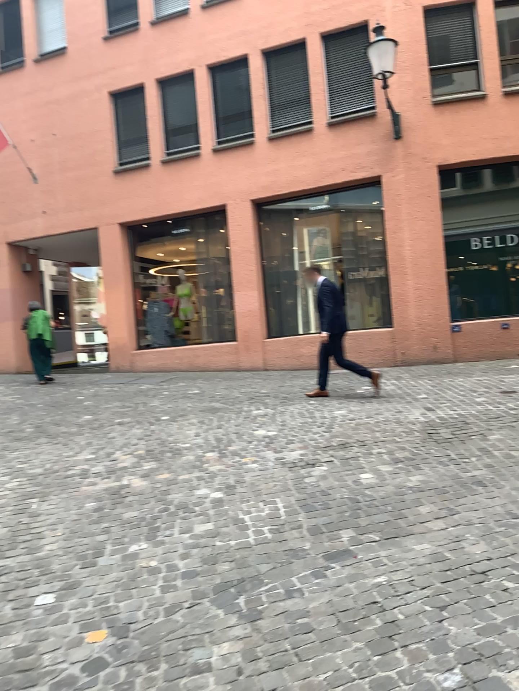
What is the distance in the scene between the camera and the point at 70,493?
4.20m

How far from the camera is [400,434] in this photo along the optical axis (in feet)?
16.3

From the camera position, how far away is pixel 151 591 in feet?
9.14

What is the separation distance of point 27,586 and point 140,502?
1076 mm

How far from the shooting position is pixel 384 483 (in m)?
3.90

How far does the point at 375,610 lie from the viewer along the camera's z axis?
237cm

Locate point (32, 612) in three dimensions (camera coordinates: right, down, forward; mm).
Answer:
(-1057, 1288, 2684)

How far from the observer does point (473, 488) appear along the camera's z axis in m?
3.64

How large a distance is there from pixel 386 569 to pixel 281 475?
5.32ft

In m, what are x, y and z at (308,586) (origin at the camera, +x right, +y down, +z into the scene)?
(0.23, 1.16, 2.68)

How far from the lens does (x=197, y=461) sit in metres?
4.77

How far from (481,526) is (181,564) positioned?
63.4 inches

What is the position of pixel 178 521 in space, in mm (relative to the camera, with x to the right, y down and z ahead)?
(-499, 1144, 3578)

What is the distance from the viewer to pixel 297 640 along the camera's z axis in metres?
2.25

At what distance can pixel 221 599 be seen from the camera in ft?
8.73
